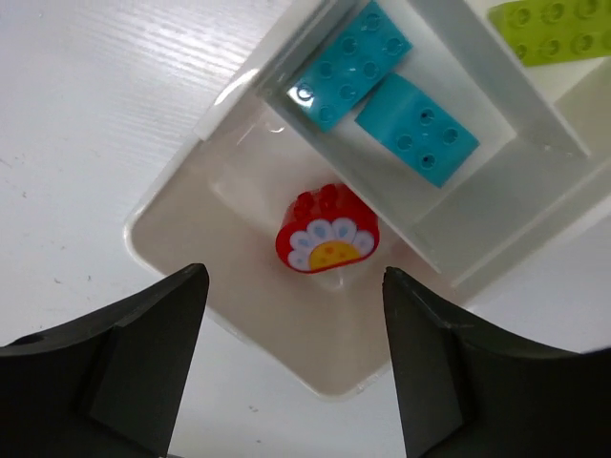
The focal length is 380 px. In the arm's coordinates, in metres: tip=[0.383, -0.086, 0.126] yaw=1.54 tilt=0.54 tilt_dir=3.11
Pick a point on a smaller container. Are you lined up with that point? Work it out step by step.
Smaller container: at (181, 172)
Where the gripper would land: (295, 215)
Offset right in the picture ≈ -0.047 m
Offset up in the picture ≈ 0.036 m
Picture right, in the arm's axes = (cos(yaw), sin(yaw)) = (cos(1.54), sin(1.54)) = (0.031, 1.000)
Picture up, in the arm's axes = (-sin(yaw), cos(yaw)) = (-1.000, 0.031)
Move = offset right × picture right + offset up × picture up = -0.047 × (0.031, 1.000) + 0.036 × (-1.000, 0.031) = (-0.037, -0.046) m
Target = tip + move = (0.383, -0.086) + (-0.037, -0.046) = (0.346, -0.132) m
Distance to move = √((-0.037)² + (-0.046)²) = 0.059 m
Lined up (within 0.02 m)? 0.059 ≥ 0.02, so no
